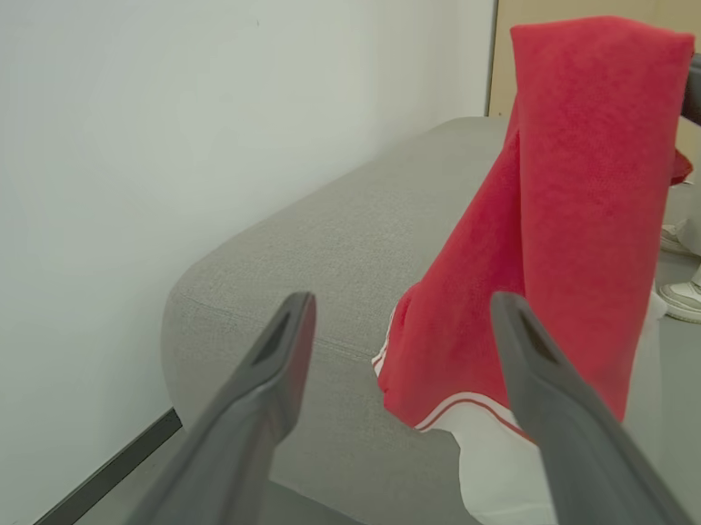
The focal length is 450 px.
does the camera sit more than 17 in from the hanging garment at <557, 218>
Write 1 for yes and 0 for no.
0
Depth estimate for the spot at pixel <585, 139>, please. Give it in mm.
About 179 mm.
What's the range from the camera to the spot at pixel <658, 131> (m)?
About 0.165 m.
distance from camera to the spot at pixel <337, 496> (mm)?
About 444 mm.
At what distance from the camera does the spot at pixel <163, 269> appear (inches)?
About 25.9 in.
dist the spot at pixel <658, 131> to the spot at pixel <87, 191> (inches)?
About 22.3 in.
